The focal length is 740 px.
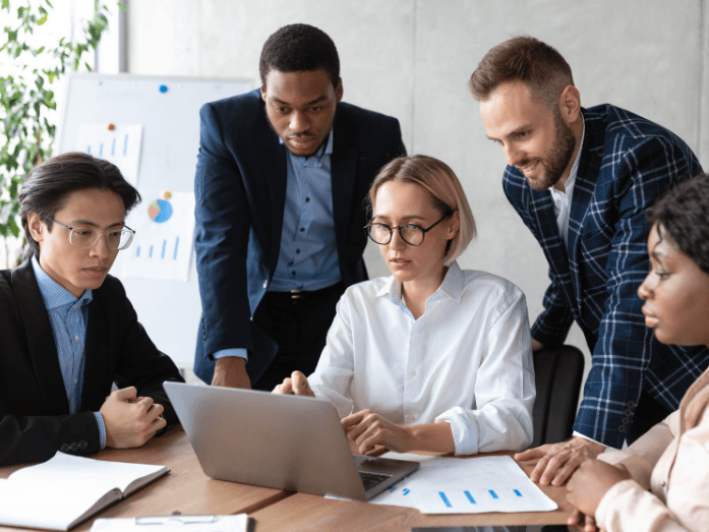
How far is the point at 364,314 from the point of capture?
204 centimetres

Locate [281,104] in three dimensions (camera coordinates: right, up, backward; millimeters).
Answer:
(-219, 487, -2242)

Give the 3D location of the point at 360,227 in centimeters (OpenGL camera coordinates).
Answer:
(2, 14, -259)

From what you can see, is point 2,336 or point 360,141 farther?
point 360,141

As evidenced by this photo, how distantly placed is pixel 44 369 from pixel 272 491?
0.72 m

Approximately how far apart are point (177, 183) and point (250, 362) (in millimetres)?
1356

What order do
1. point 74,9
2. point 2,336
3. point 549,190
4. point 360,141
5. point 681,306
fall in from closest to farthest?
point 681,306 → point 2,336 → point 549,190 → point 360,141 → point 74,9

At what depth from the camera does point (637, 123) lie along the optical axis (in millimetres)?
1908

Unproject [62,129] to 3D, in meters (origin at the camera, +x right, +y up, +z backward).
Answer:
(-1.38, 0.65, -3.59)

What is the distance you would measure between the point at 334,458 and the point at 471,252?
2.68m

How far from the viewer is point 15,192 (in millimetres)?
3789

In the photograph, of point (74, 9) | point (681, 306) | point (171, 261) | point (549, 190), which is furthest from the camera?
point (74, 9)

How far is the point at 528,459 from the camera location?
62.2 inches

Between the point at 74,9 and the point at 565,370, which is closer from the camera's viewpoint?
the point at 565,370

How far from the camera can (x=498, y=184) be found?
3.79 metres

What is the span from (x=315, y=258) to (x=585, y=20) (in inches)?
77.8

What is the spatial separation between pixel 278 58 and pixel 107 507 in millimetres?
1377

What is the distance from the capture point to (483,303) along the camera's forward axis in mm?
1964

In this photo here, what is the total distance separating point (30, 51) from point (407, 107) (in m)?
1.97

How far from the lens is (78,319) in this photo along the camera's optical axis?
1946 mm

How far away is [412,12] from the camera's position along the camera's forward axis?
3871mm

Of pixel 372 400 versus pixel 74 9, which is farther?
pixel 74 9

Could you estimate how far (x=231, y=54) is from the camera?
4.22 m
